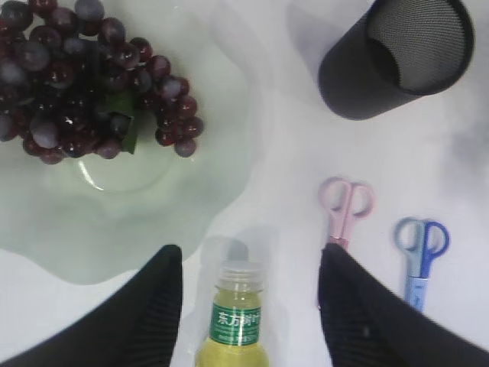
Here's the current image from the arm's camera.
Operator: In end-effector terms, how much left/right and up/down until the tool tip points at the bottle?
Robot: The end effector points straight at the bottle after shifting 13 millimeters left and 154 millimeters down.
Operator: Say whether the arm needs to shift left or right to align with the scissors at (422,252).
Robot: The scissors at (422,252) are positioned to the gripper's right.
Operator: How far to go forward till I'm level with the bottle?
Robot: The bottle lies ahead of the gripper tips, along the gripper axis, by 120 millimeters.
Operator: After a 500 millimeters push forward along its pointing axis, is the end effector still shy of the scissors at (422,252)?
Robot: No.
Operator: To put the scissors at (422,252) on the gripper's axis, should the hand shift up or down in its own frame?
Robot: In the gripper's own frame, the vertical direction toward the scissors at (422,252) is down.
